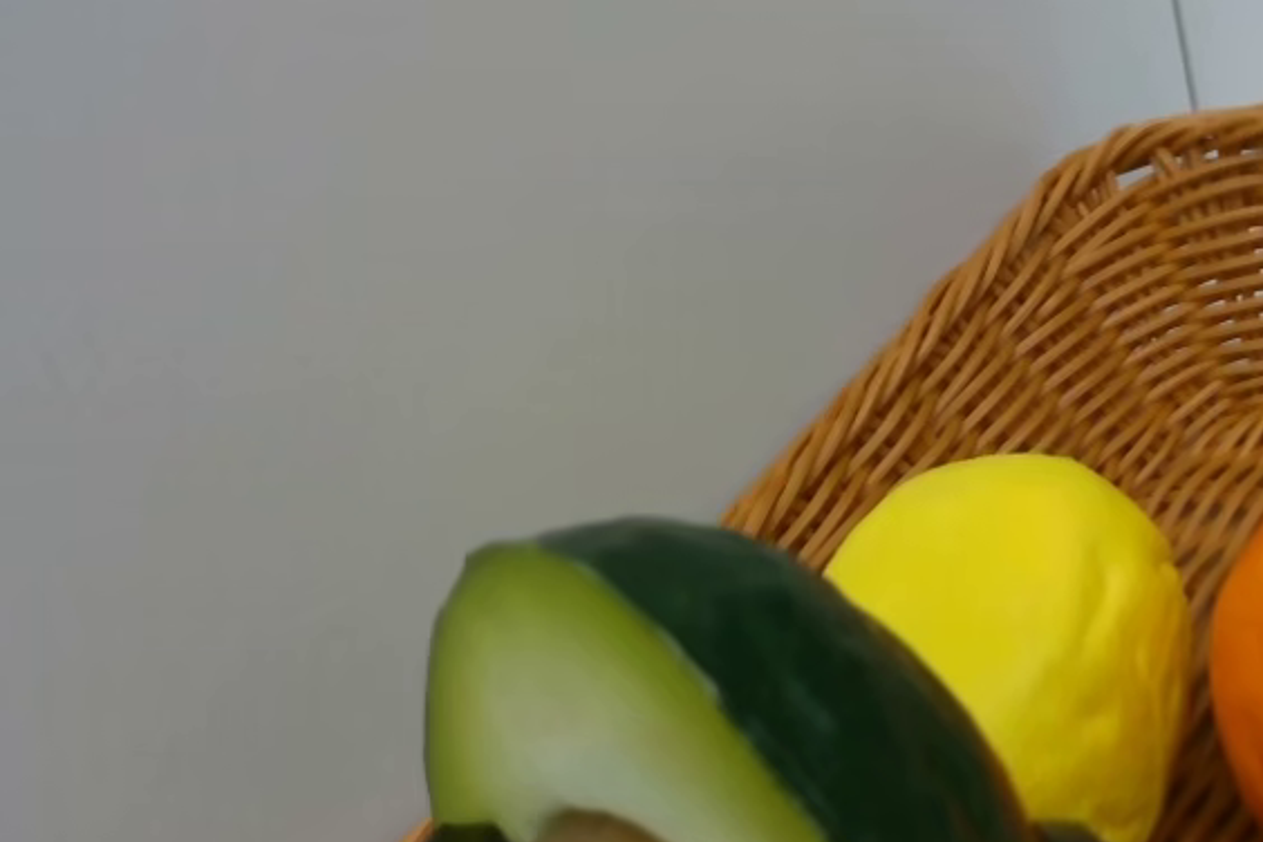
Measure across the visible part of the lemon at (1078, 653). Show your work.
Physical size ≈ 5.9 cm
Edges: (926, 473), (1171, 764)
Apparent size = √((1171 − 926)² + (764 − 473)²) = 380 px
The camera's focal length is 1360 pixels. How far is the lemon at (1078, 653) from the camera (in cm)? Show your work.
Distance from the camera = focal length × physical size ÷ apparent size = 1360 × 5.9 ÷ 380 = 21.1 cm
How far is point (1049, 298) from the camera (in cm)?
28.1
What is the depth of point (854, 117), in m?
0.258
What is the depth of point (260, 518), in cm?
20.2
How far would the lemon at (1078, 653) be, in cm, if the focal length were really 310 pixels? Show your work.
Distance from the camera = focal length × physical size ÷ apparent size = 310 × 5.9 ÷ 380 = 4.8 cm
